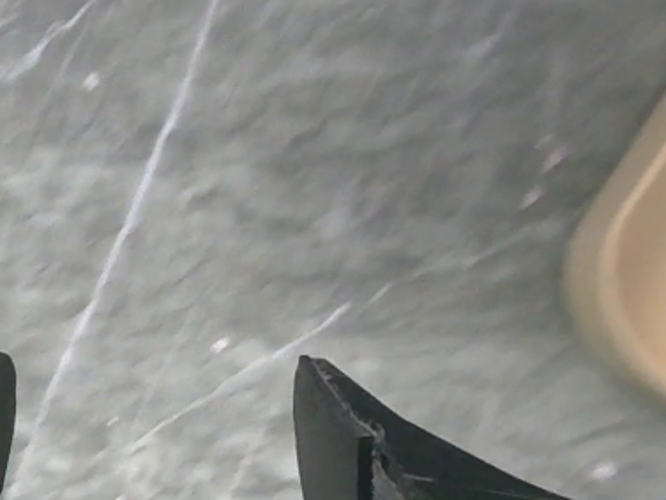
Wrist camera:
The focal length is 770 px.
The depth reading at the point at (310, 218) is 27.5 centimeters.
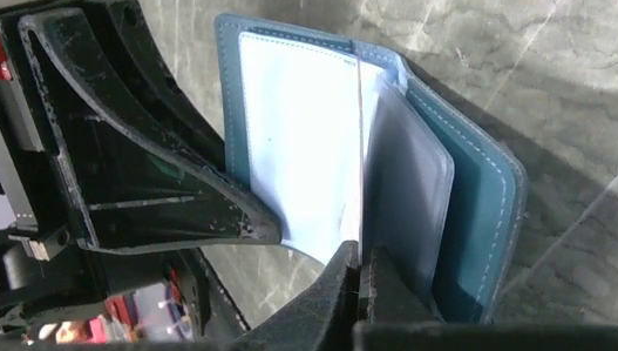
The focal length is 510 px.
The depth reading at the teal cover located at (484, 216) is 11.5 centimeters.
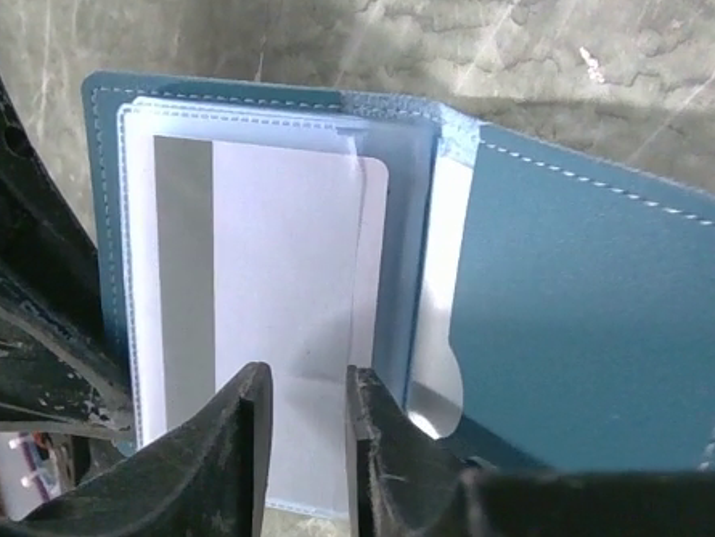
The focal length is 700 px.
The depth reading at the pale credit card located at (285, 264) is 14.3 centimeters.
